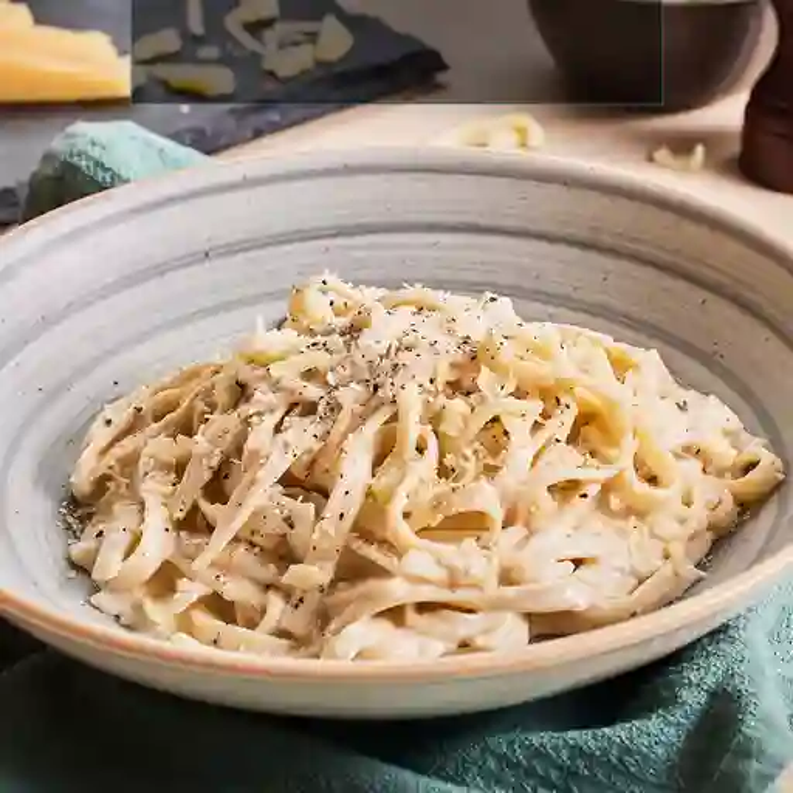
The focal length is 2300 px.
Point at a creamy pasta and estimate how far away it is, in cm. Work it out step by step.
Location: (405, 480)
Edge pixels: (76, 499), (776, 462)
Span in pixels = √((776 - 76)² + (499 - 462)²) = 701 px
Actual span ≈ 17.5 cm
Distance = focal length · actual span / span in pixels = 2300 · 17.5 / 701 = 57.4 cm
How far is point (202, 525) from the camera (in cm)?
58.0
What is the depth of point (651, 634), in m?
0.502
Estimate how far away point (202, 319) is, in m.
0.666
